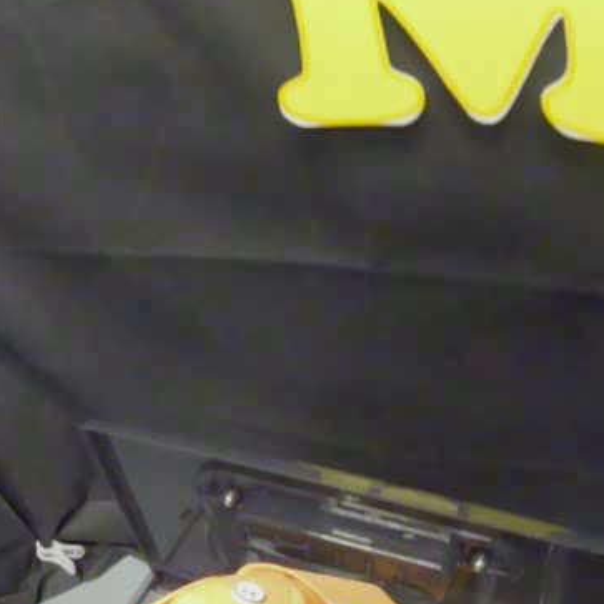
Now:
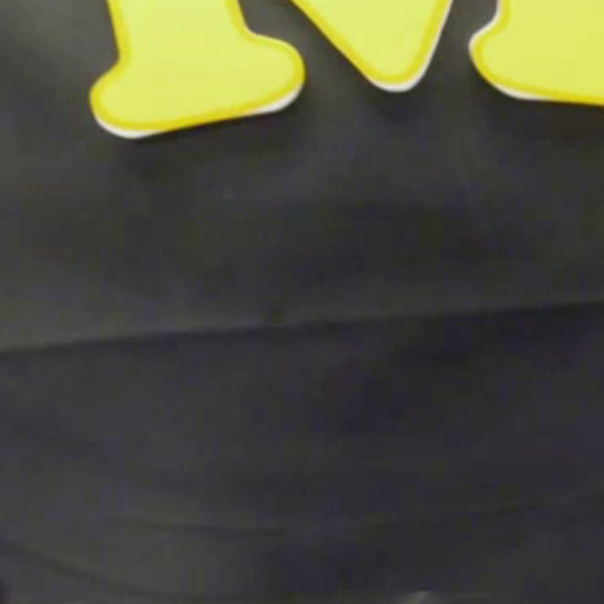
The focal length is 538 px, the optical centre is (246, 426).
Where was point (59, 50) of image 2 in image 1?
[251, 52]
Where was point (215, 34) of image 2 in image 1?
[367, 64]
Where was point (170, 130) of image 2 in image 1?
[331, 126]
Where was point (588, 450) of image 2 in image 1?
out of view
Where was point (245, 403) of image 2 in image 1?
[347, 328]
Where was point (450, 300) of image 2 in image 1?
[509, 274]
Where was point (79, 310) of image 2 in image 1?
[237, 238]
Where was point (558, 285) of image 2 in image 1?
[592, 277]
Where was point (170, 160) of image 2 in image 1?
[325, 143]
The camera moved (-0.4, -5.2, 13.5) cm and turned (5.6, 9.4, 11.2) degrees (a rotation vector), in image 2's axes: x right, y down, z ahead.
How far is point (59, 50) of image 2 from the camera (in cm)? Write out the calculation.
Same point in image 1: (251, 52)
Lens distortion: too large to triangulate
Depth by eye ≈ 22.2 cm
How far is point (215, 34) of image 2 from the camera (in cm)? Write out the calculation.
Same point in image 1: (367, 64)
Lens distortion: too large to triangulate
Depth by eye ≈ 21.1 cm
